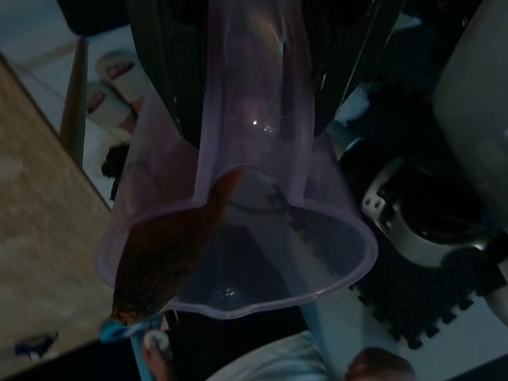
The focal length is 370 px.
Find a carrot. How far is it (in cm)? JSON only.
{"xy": [166, 255], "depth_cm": 9.3}
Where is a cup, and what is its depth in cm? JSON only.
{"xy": [241, 237], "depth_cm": 15.9}
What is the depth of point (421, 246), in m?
0.30
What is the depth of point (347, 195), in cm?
9.8
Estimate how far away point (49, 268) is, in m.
0.33
